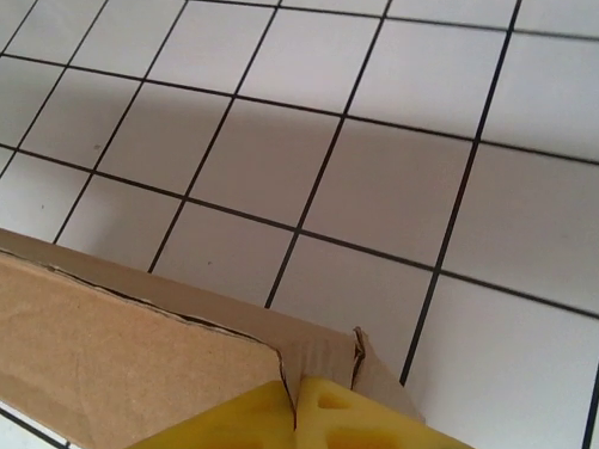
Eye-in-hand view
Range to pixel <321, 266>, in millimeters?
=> 327 millimeters
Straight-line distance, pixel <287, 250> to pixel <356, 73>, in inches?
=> 6.2 inches
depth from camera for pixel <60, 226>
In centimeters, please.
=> 39.4 centimeters
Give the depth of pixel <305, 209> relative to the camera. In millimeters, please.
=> 347 millimeters
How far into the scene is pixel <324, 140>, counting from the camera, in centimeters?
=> 36.6 centimeters
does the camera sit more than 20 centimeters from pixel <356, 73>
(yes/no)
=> yes
